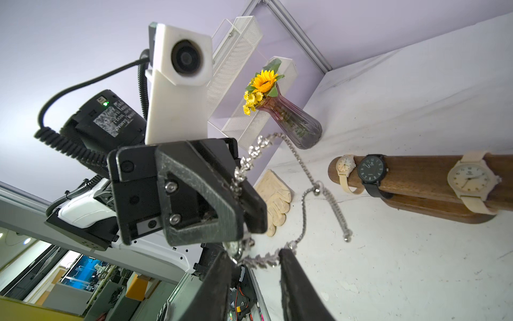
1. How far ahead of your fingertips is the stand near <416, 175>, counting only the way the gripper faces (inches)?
Roughly 5.3 in
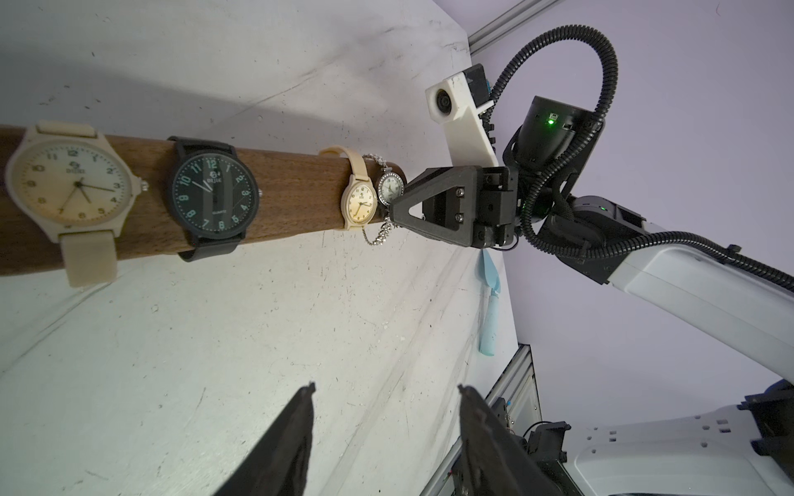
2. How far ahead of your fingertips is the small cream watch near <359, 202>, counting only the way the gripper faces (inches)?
Roughly 5.4 in
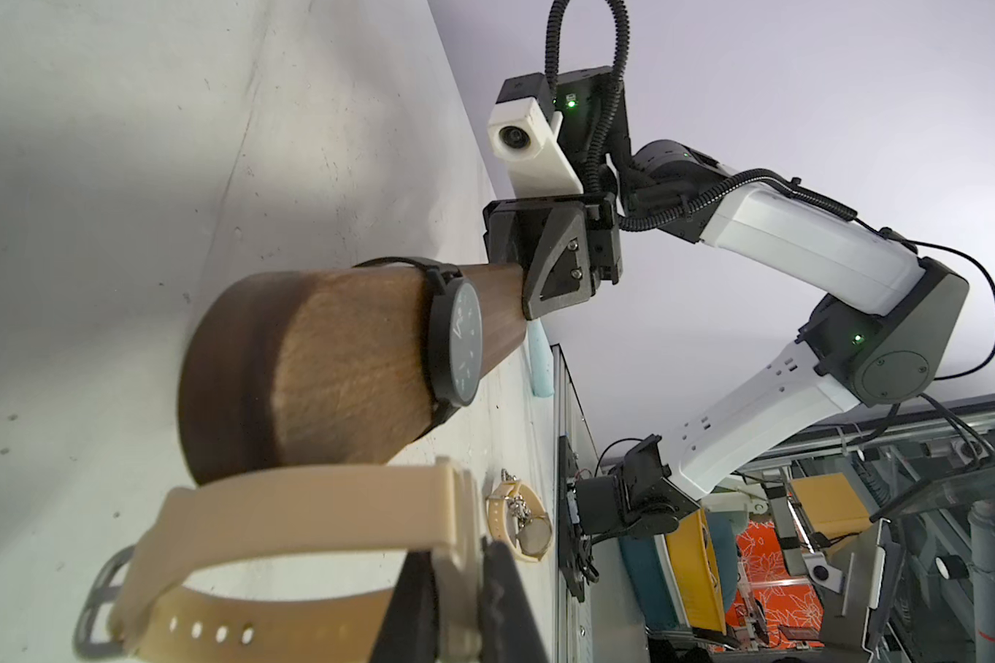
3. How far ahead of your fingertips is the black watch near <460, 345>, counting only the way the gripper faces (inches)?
Roughly 3.2 in
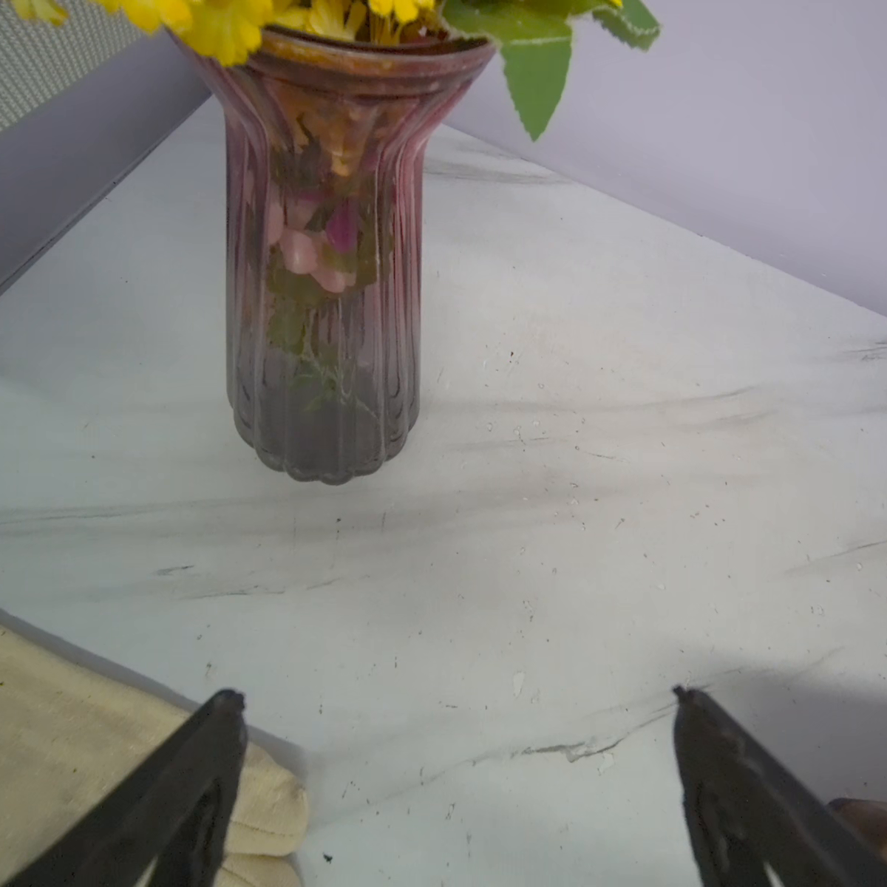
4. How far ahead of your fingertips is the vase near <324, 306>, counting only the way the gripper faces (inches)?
Roughly 4.7 in
